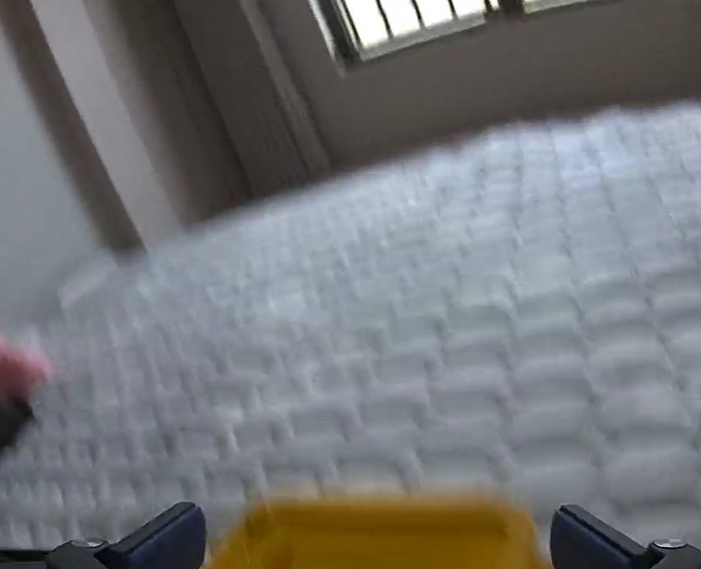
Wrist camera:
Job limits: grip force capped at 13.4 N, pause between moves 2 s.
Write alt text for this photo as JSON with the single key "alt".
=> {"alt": "Blurry, slanted view across a pale quilted surface toward a barred window, with a yellow object between dark gripper tips in front"}
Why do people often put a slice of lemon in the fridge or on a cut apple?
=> Lemon can help freshen smells in a fridge, and its juice slows a cut apple from turning brown.
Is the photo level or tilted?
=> Tilted
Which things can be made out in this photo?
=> There is a pale quilted surface like a mattress, a barred window, walls, a yellow object between two dark gripper tips, and a pink and black item at the left edge.
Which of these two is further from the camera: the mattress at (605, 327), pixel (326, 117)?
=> That's pixel (326, 117).
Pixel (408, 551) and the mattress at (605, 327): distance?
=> Just about 320 mm.
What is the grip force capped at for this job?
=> The grip force is capped at 13.4 N.
